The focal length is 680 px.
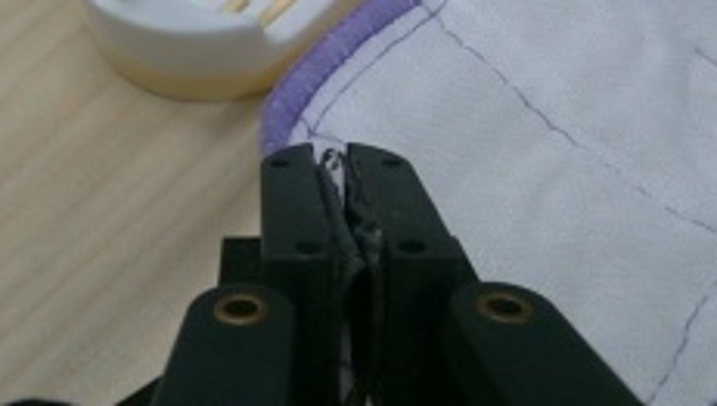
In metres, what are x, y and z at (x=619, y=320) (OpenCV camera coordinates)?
(0.043, 0.020, 0.121)

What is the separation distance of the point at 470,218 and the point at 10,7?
0.137 meters

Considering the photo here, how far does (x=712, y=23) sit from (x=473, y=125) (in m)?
0.087

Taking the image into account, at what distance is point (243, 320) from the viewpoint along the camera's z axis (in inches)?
2.66

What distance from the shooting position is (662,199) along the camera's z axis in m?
0.149

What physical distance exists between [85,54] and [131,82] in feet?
0.054

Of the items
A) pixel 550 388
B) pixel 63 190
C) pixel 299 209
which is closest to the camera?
pixel 550 388

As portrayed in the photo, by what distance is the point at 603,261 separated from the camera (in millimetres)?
128

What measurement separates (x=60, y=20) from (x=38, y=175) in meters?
0.049

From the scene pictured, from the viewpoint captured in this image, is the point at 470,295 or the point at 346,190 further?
the point at 346,190

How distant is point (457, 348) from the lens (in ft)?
0.225

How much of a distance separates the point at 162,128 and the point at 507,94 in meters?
0.079

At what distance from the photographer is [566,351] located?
6.4 centimetres

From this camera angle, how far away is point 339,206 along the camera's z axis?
0.312 feet

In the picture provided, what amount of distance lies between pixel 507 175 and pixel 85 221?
90mm

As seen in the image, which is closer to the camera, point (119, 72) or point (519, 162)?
point (519, 162)

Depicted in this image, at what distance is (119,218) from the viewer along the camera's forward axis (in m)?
0.146

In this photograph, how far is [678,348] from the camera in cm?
12.1

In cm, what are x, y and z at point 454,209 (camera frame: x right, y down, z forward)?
(1.6, 0.1, 12.2)

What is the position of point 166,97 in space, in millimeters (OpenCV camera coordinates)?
(-48, -26, 162)

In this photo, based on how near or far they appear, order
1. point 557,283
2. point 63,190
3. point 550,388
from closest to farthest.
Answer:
point 550,388
point 557,283
point 63,190

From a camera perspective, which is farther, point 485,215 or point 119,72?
point 119,72

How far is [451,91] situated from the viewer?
0.133 m
